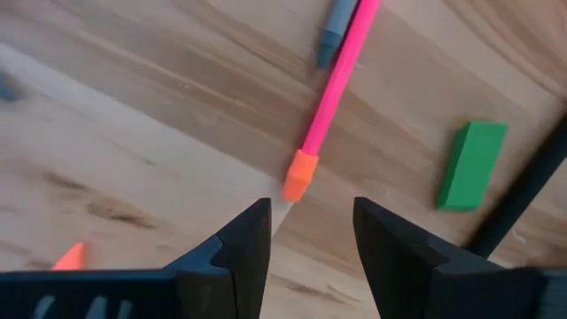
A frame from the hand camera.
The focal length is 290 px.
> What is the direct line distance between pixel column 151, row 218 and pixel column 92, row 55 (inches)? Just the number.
3.0
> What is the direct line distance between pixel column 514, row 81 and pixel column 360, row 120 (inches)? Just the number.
2.9
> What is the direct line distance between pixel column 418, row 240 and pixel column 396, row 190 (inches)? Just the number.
3.0
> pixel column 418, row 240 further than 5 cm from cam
yes
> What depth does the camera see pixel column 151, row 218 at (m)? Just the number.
0.138
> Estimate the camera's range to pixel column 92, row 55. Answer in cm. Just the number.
11.2
